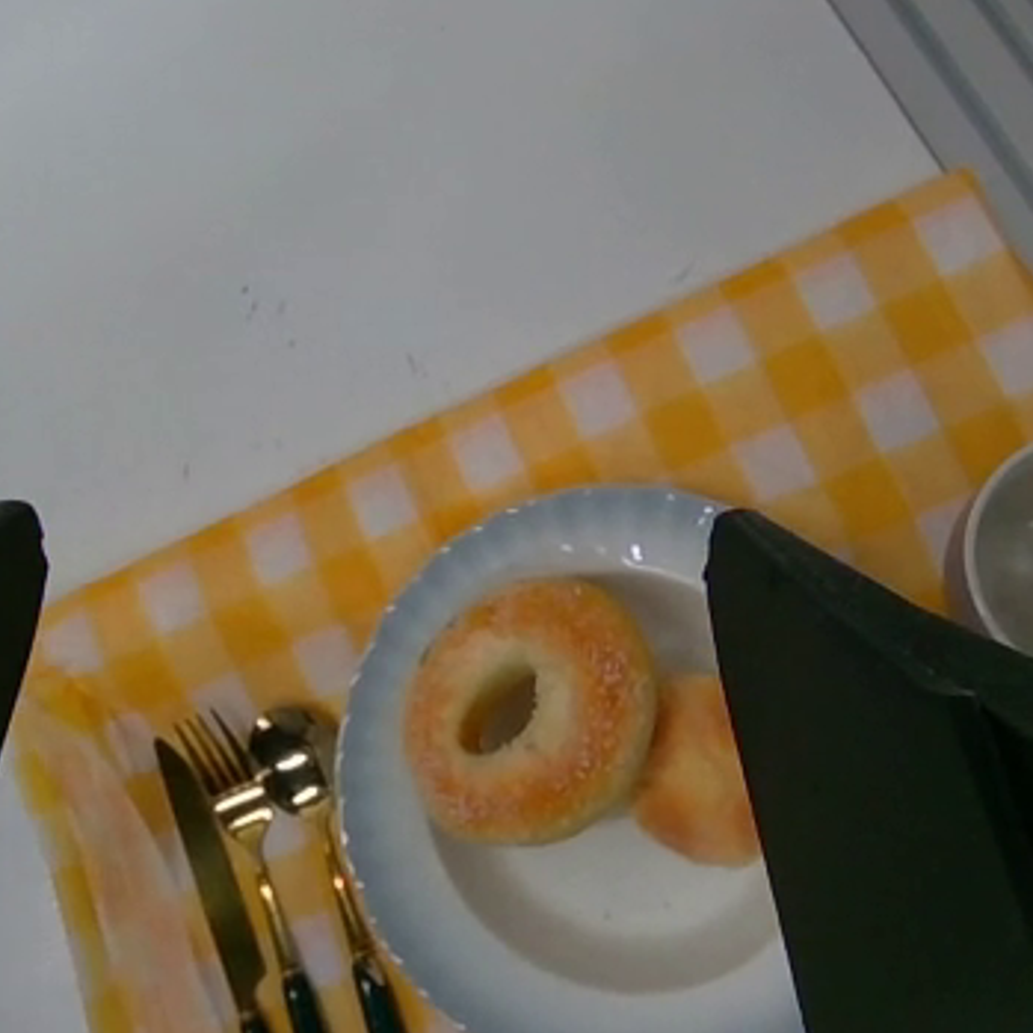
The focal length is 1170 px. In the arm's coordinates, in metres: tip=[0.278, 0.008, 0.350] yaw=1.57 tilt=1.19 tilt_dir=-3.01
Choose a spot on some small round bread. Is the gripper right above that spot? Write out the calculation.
Small round bread: at (528, 720)
Going straight down, the gripper lands at: (645, 661)
Gap right in the image: about -0.045 m
Gap up in the image: about -0.019 m
Image right, in the arm's axes = (cos(yaw), sin(yaw)) = (cos(1.57), sin(1.57)) = (0.001, 1.000)
Image up, in the arm's axes = (-sin(yaw), cos(yaw)) = (-1.000, 0.001)
Move = gap right * image right + gap up * image up = -0.045 * (0.001, 1.000) + (-0.019) * (-1.000, 0.001) = (0.019, -0.045) m
Target = tip + move = (0.278, 0.008) + (0.019, -0.045) = (0.297, -0.037) m
Length of the move = sqrt(0.019^2 + (-0.045)^2) = 0.049 m
Lined up (within 0.02 m)? 0.049 >= 0.02, so no
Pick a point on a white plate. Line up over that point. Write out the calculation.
White plate: at (620, 969)
Going straight down, the gripper lands at: (645, 661)
Gap right in the image: about -0.019 m
Gap up in the image: about -0.103 m
Image right, in the arm's axes = (cos(yaw), sin(yaw)) = (cos(1.57), sin(1.57)) = (0.001, 1.000)
Image up, in the arm's axes = (-sin(yaw), cos(yaw)) = (-1.000, 0.001)
Move = gap right * image right + gap up * image up = -0.019 * (0.001, 1.000) + (-0.103) * (-1.000, 0.001) = (0.103, -0.019) m
Target = tip + move = (0.278, 0.008) + (0.103, -0.019) = (0.381, -0.011) m
Length of the move = sqrt(0.103^2 + (-0.019)^2) = 0.105 m
Lined up already (within 0.02 m)? 0.105 >= 0.02, so no
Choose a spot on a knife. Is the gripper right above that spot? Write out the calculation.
Knife: at (226, 913)
Going straight down, the gripper lands at: (645, 661)
Gap right in the image: about -0.181 m
Gap up in the image: about -0.093 m
Image right, in the arm's axes = (cos(yaw), sin(yaw)) = (cos(1.57), sin(1.57)) = (0.001, 1.000)
Image up, in the arm's axes = (-sin(yaw), cos(yaw)) = (-1.000, 0.001)
Move = gap right * image right + gap up * image up = -0.181 * (0.001, 1.000) + (-0.093) * (-1.000, 0.001) = (0.093, -0.181) m
Target = tip + move = (0.278, 0.008) + (0.093, -0.181) = (0.371, -0.173) m
Length of the move = sqrt(0.093^2 + (-0.181)^2) = 0.203 m
Lined up (within 0.02 m)? 0.203 >= 0.02, so no
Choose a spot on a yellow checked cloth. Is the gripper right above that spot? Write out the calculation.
Yellow checked cloth: at (845, 386)
Going straight down, the gripper lands at: (645, 661)
Gap right in the image: about 0.076 m
Gap up in the image: about 0.106 m
Image right, in the arm's axes = (cos(yaw), sin(yaw)) = (cos(1.57), sin(1.57)) = (0.001, 1.000)
Image up, in the arm's axes = (-sin(yaw), cos(yaw)) = (-1.000, 0.001)
Move = gap right * image right + gap up * image up = 0.076 * (0.001, 1.000) + 0.106 * (-1.000, 0.001) = (-0.106, 0.076) m
Target = tip + move = (0.278, 0.008) + (-0.106, 0.076) = (0.172, 0.084) m
Length of the move = sqrt((-0.106)^2 + 0.076^2) = 0.130 m
Lined up (within 0.02 m)? 0.130 >= 0.02, so no
